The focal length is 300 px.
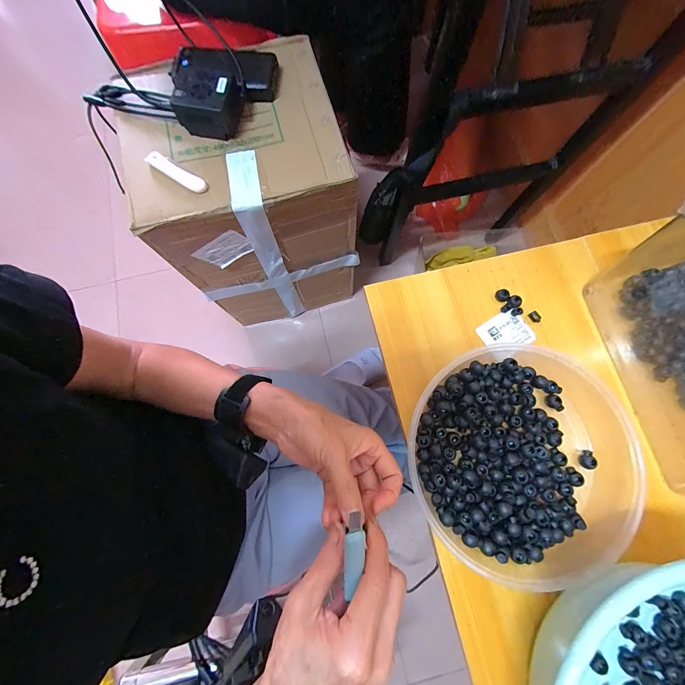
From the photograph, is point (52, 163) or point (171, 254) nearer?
point (171, 254)

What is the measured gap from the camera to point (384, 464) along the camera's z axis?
0.263 metres

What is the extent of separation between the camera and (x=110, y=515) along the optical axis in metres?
0.289

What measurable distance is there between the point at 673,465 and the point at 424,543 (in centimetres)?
58.2

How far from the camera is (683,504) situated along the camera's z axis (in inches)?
12.57

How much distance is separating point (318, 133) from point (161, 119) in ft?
0.752

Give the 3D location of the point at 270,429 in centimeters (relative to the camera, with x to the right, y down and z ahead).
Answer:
(-6.6, 8.0, 27.0)

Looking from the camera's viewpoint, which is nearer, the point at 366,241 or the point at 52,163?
the point at 366,241

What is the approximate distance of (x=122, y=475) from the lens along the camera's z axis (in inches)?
11.61

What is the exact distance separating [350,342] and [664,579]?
72.8 cm

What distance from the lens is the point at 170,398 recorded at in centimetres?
29.4

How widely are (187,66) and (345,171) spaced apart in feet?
0.840

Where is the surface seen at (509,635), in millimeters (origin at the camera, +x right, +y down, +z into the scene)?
(167, 293, 297)

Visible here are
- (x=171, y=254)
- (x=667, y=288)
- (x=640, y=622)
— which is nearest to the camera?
(x=640, y=622)

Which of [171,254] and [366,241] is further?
[366,241]

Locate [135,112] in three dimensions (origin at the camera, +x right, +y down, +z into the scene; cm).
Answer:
(-30.6, -34.0, 44.0)

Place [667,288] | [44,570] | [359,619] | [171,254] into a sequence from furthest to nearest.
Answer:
[171,254] → [667,288] → [44,570] → [359,619]

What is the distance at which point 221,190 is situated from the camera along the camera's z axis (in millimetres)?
433

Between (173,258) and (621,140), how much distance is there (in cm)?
90.4

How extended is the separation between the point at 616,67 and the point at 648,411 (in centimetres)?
50.7

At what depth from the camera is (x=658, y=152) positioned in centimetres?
55.6

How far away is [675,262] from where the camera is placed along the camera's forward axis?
37.0cm

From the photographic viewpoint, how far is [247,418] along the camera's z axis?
276 mm
